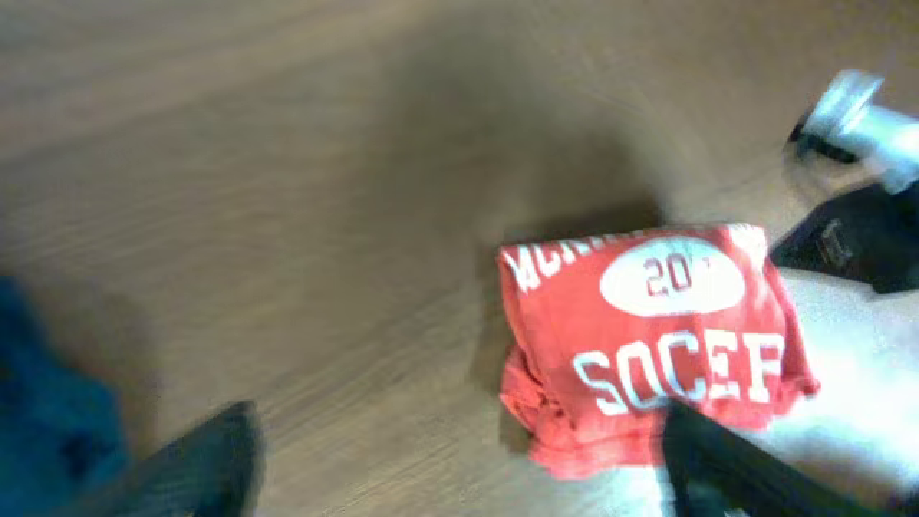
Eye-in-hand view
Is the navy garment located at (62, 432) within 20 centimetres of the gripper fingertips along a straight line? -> No.
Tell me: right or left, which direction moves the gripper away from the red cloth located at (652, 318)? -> left
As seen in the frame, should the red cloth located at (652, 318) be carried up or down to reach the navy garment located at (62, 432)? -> down
